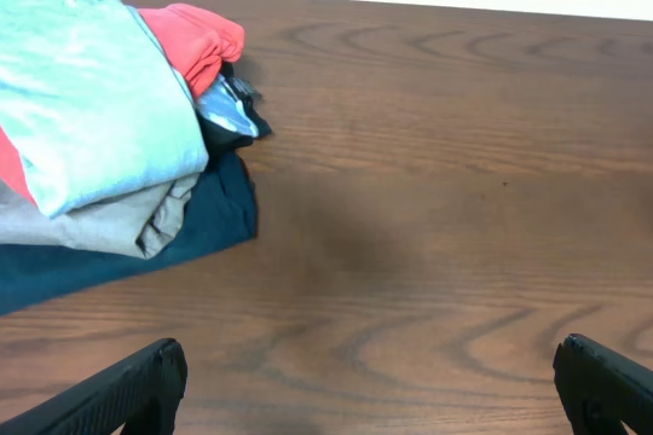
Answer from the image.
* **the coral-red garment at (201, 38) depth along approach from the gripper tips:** 372mm
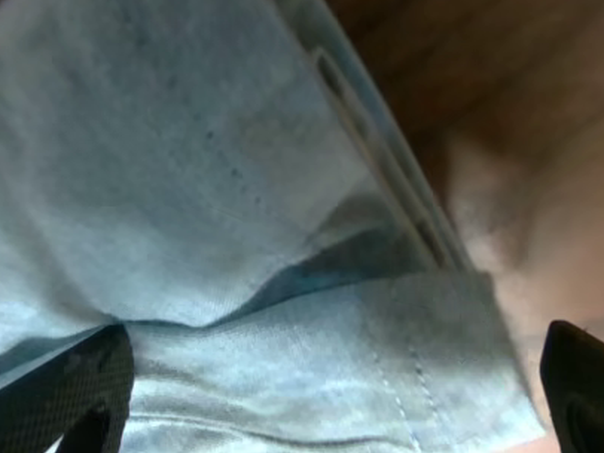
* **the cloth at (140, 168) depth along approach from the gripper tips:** 9mm
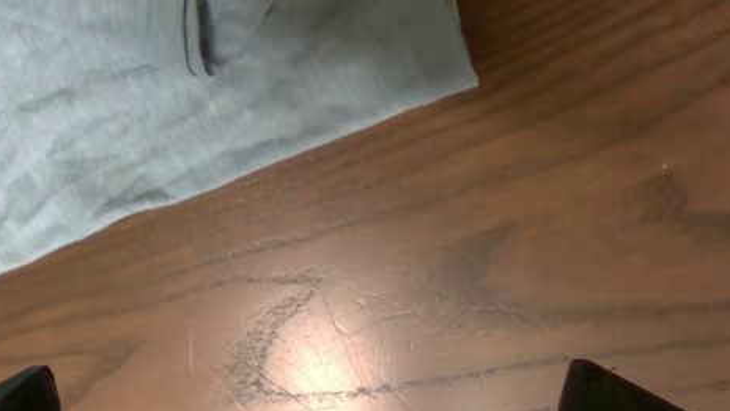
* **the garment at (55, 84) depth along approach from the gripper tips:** 133mm
